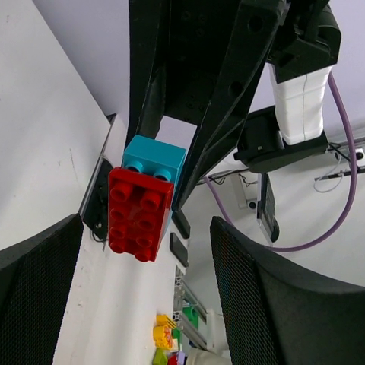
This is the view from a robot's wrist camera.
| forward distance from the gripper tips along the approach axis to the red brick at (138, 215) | 7 mm |
